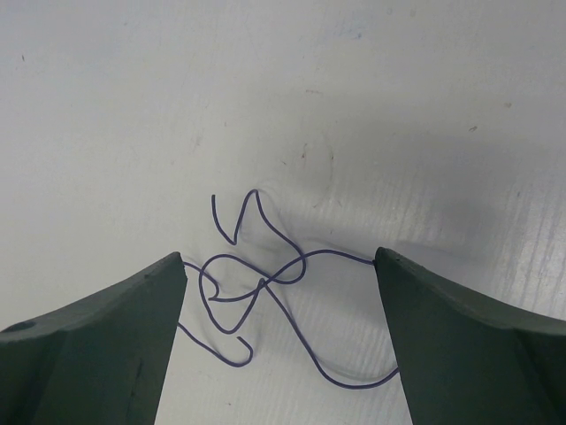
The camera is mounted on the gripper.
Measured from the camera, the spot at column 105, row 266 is 0.268 m away.
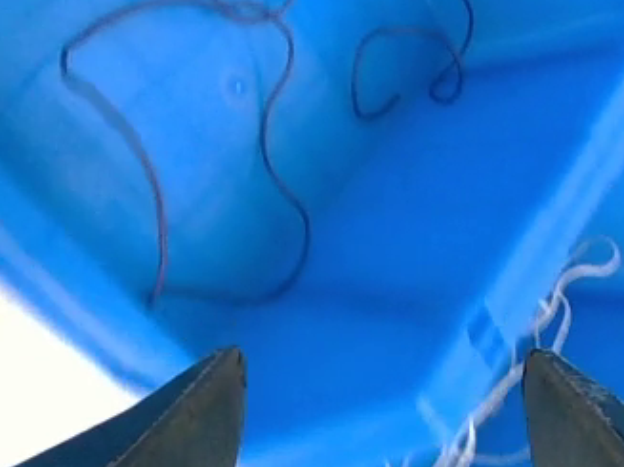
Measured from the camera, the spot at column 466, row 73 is 0.344 m away.
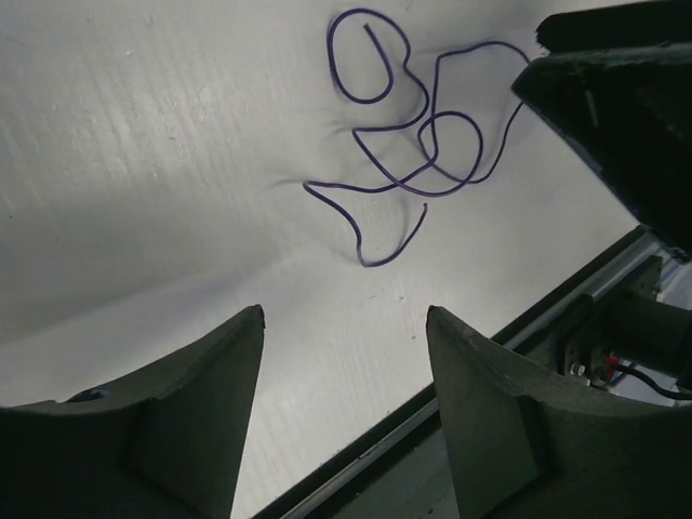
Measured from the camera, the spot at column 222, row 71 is 0.144 m away.
